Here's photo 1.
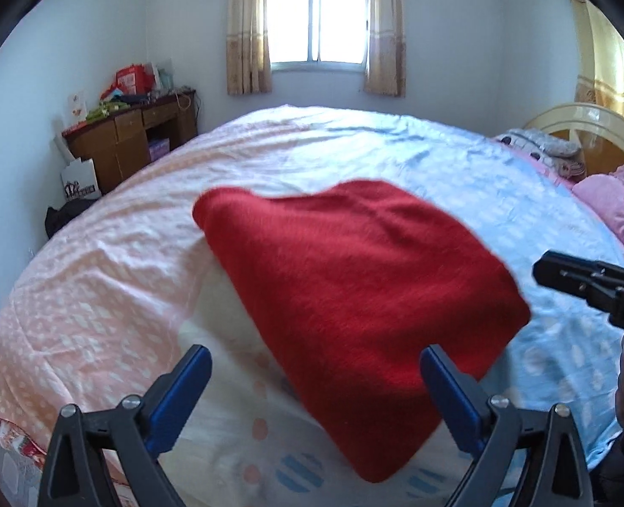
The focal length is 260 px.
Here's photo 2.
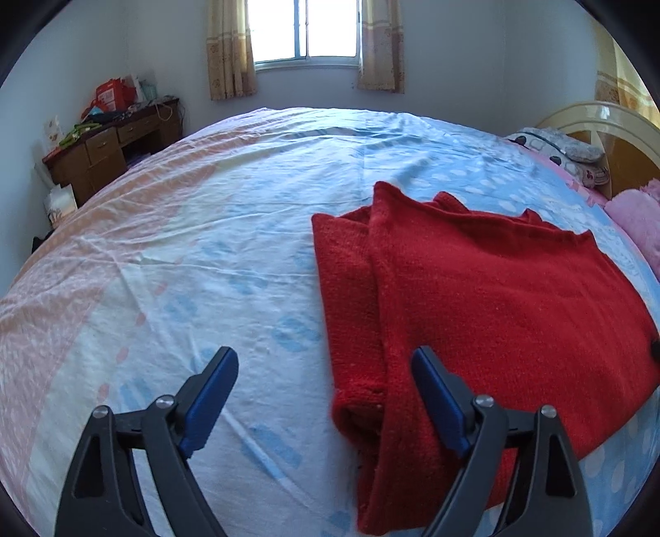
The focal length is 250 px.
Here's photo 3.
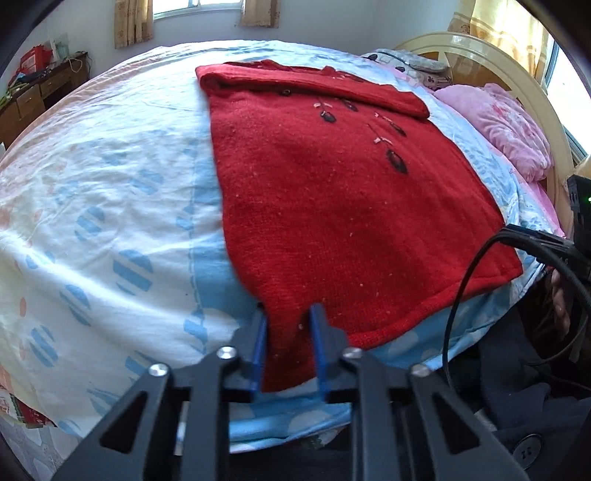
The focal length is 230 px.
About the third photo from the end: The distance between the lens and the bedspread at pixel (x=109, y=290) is 201 millimetres.
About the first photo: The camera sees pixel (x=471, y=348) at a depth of 134 millimetres.
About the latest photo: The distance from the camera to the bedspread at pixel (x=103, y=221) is 118 millimetres.
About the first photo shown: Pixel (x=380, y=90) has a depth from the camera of 1829 millimetres.
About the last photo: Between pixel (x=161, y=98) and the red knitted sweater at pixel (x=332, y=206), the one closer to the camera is the red knitted sweater at pixel (x=332, y=206).
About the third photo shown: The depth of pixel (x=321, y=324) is 98 millimetres.
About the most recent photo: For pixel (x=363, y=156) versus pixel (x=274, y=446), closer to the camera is pixel (x=274, y=446).
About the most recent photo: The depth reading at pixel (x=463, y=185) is 227 millimetres.
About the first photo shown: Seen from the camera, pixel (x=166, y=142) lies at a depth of 1799 millimetres.
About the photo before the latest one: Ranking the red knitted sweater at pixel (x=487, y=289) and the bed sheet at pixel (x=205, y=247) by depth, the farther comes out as the bed sheet.
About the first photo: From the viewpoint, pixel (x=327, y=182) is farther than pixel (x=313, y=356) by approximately 288 millimetres.
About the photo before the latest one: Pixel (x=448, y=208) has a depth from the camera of 241 millimetres.
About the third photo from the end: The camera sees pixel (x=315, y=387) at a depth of 118 millimetres.
